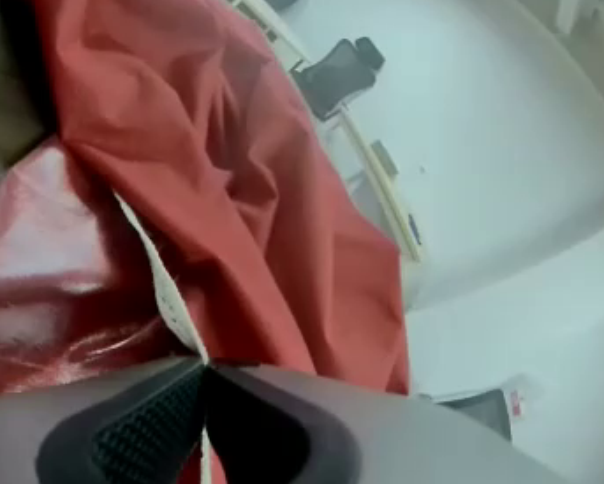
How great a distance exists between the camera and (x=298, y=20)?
2.721 m

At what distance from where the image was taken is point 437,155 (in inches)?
86.30

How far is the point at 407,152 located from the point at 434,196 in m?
0.431

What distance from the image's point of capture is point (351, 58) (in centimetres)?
232.1

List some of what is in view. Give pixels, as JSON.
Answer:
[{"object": "shiny underside", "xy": [11, 293]}]

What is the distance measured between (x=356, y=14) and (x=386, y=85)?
924mm

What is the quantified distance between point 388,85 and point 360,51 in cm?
41.4

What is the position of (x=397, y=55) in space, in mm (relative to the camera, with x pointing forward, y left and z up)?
(2262, -999, 1681)

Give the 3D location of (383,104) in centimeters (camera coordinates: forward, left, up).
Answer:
(238.5, -80.5, 123.0)

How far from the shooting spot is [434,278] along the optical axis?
223.9 cm

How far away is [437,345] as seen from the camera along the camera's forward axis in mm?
2045

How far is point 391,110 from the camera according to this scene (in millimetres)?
2350

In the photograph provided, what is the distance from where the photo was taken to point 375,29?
231.6cm

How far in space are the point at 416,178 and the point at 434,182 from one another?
0.484ft

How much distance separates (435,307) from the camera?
2018mm
